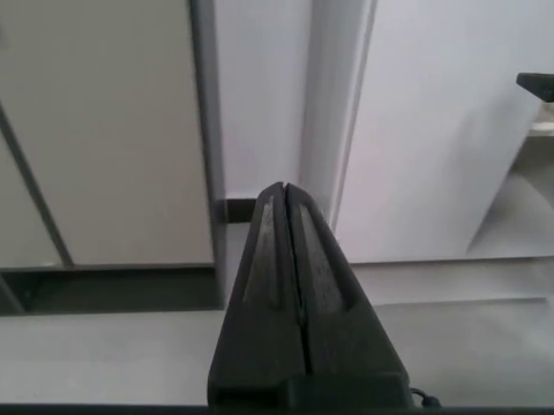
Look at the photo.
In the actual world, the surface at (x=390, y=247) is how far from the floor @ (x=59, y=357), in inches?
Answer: Roughly 21.7 inches.
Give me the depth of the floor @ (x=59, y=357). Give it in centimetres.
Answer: Roughly 57.5 centimetres.
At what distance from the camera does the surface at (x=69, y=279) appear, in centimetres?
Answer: Roughly 65.6 centimetres.
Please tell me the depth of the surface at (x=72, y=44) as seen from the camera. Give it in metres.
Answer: Roughly 0.355 metres.
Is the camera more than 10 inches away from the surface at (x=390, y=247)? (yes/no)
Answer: Yes.
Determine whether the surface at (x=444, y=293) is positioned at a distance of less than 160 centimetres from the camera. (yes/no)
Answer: Yes.
